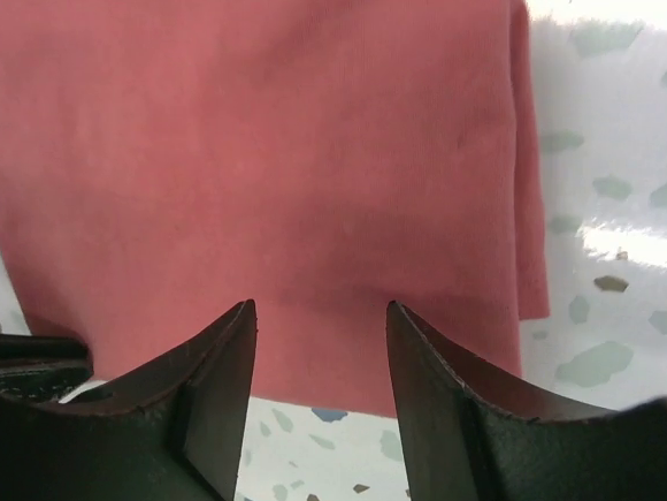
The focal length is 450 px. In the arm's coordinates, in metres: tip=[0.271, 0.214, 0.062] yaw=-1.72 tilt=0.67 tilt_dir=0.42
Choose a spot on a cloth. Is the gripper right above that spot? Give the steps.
Cloth: pixel (306, 144)
Spot straight below the gripper: (344, 289)
Offset right in the image ≈ -0.014 m
Offset up in the image ≈ 0.052 m
Image right, in the arm's axes = (cos(yaw), sin(yaw)) = (cos(-1.72), sin(-1.72)) = (-0.149, -0.989)
Image up, in the arm's axes = (-sin(yaw), cos(yaw)) = (0.989, -0.149)
Move = offset right · image right + offset up · image up = -0.014 · (-0.149, -0.989) + 0.052 · (0.989, -0.149) = (0.054, 0.006) m
Target = tip + move = (0.271, 0.214) + (0.054, 0.006) = (0.325, 0.220) m
Distance to move = √(0.054² + 0.006²) = 0.054 m
Lined up (within 0.02 m)? 0.054 ≥ 0.02, so no
